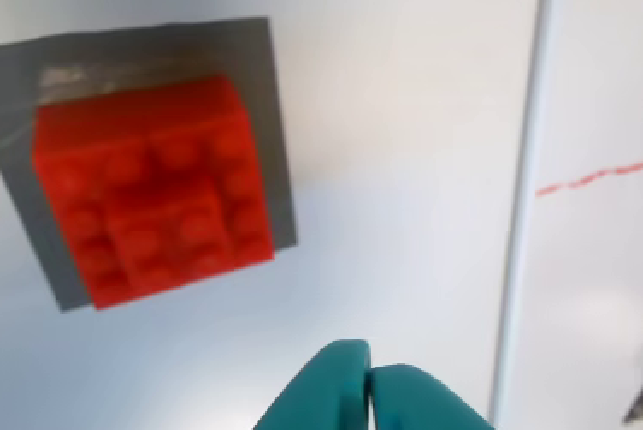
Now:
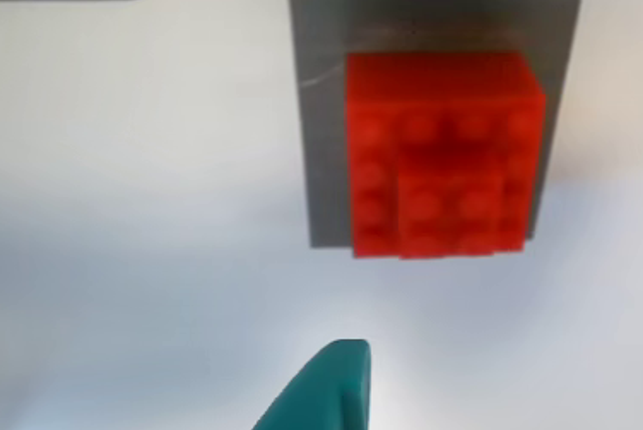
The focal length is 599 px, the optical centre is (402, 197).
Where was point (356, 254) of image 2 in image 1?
[97, 305]
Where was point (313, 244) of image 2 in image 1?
[62, 304]
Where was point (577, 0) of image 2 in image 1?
[266, 20]
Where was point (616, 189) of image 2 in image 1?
[359, 180]
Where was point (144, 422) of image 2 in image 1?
out of view
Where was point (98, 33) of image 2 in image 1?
out of view
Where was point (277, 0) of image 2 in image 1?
out of view
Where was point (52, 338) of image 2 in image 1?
out of view
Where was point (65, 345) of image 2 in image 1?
out of view
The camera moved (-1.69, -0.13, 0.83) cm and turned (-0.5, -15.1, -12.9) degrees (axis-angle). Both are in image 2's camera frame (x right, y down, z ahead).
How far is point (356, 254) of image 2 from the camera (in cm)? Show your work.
Match in image 1: (97, 305)
Lens distortion: small
With the camera's turn undone = (97, 305) rotated by (0.5, 15.1, 12.9) degrees = (261, 242)
Parallax in x = 261 − 356 = -95 px
Pixels from centre = 261 − 402 = -141 px
Depth = (focal length × move right − pixels from centre × move ahead) ÷ parallax = (599 × (-1.69) − (-141) × 0.83) ÷ (-95) = (-1012.31 − (-117.03)) ÷ (-95) = -895.28 ÷ (-95) = 9.4 cm
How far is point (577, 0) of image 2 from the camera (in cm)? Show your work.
Match in image 1: (266, 20)
Lens distortion: small
With the camera's turn undone = (266, 20) rotated by (0.5, 15.1, 12.9) degrees = (467, 9)
Parallax in x = 467 − 577 = -110 px
Pixels from centre = 467 − 402 = 65 px
Depth = (focal length × move right − pixels from centre × move ahead) ÷ parallax = (599 × (-1.69) − 65 × 0.83) ÷ (-110) = (-1012.31 − 53.95) ÷ (-110) = -1066.26 ÷ (-110) = 9.7 cm
